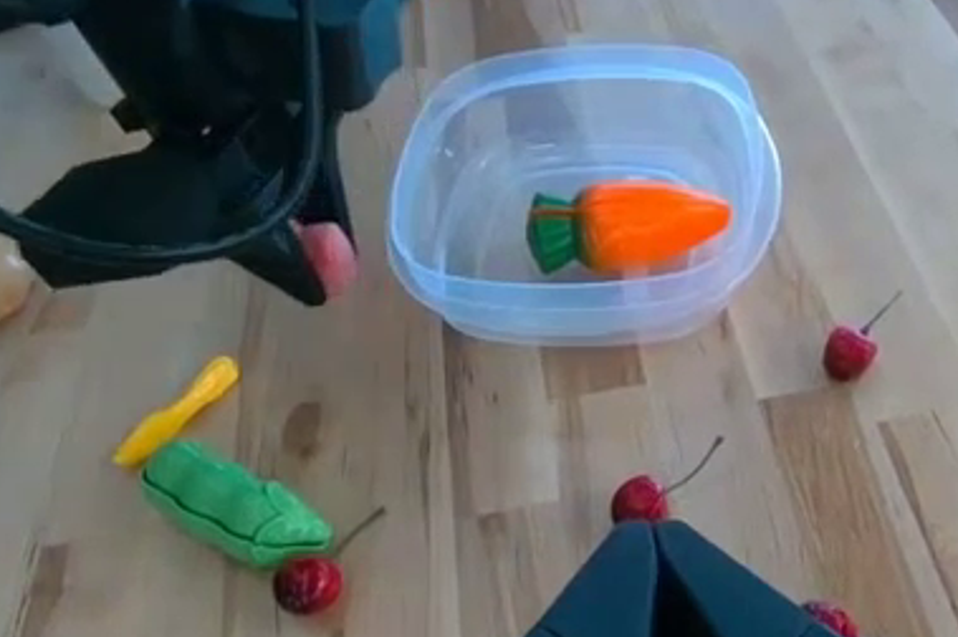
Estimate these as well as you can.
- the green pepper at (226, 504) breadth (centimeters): 3.2
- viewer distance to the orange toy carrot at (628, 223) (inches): 14.9
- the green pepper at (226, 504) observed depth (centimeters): 31.7
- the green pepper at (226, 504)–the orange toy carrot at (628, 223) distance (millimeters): 210
